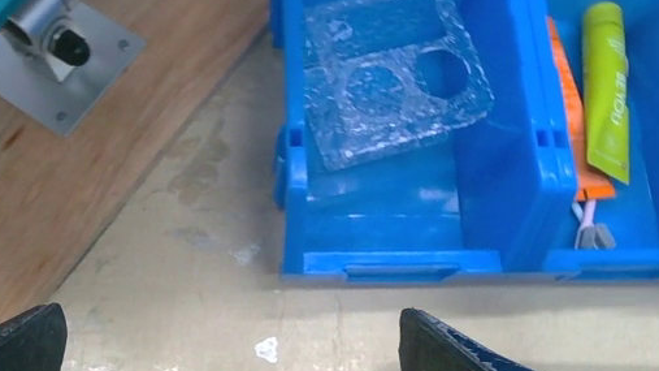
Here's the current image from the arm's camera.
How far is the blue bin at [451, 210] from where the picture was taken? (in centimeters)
Depth: 42.2 cm.
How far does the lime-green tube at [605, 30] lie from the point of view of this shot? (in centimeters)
The depth is 43.4 cm.
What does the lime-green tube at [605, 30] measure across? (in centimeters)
2.9 cm or so.
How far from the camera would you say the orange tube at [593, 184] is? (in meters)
Looks like 0.410 m.
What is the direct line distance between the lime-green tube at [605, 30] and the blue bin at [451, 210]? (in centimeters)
Straight line: 18.9 cm.
